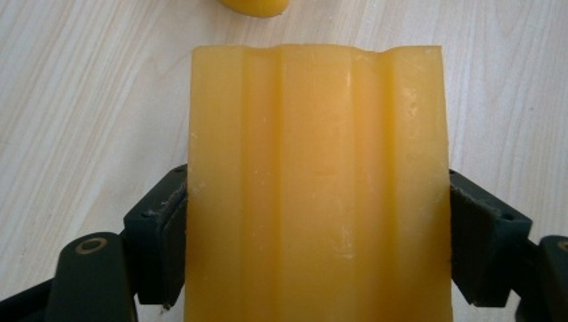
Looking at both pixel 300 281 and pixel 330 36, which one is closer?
pixel 300 281

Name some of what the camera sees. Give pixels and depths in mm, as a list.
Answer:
- orange ridged block [315, 181]: 72 mm

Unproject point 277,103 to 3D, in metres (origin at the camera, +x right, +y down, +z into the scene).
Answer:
(-0.002, -0.014, 0.074)

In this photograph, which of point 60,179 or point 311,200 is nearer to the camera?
point 311,200

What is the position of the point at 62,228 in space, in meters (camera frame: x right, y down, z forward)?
(-0.117, 0.035, 0.152)

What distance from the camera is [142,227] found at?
0.064m

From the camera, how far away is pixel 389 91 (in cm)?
7.5

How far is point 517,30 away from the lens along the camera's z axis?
162 millimetres

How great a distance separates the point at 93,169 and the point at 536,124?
0.238 m

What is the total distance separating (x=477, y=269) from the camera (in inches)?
2.71

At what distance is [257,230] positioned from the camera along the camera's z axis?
7.3cm

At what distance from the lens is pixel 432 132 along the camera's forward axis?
0.074 metres

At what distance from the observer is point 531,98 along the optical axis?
15.5cm

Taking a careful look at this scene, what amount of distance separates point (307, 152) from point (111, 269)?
48 millimetres

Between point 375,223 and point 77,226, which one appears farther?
point 77,226

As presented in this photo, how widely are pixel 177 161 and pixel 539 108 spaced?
0.195 m

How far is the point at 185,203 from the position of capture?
0.250ft

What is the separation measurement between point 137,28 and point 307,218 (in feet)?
0.535
